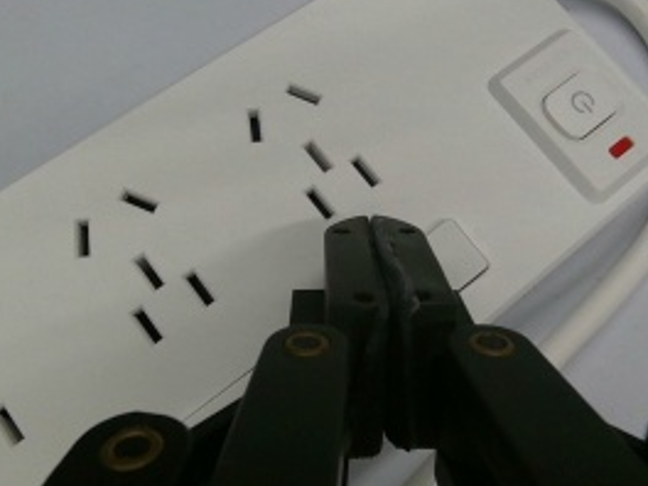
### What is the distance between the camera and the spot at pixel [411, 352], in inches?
3

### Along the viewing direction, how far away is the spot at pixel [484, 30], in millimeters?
130

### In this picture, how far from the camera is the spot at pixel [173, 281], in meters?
0.11

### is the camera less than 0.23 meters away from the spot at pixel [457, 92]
yes

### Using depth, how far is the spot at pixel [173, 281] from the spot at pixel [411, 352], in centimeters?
5

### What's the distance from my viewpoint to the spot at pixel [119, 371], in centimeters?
10

